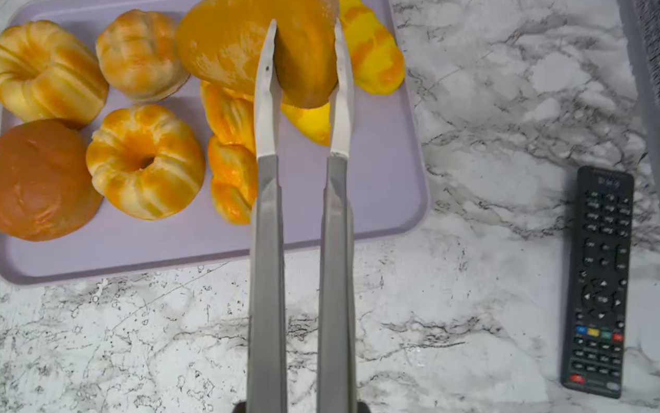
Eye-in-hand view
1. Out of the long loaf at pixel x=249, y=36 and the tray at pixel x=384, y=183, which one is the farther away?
the tray
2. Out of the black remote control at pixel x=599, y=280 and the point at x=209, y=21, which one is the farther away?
the black remote control at pixel x=599, y=280
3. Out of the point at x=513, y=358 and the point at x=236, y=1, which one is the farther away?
the point at x=513, y=358
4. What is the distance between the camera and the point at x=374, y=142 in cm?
about 33.5 centimetres
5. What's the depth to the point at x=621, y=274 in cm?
about 30.3 centimetres
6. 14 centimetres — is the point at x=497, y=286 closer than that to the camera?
no
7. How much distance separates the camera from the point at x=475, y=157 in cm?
about 34.1 centimetres
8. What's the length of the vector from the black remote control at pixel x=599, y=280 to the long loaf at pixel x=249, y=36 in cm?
about 31.9 centimetres
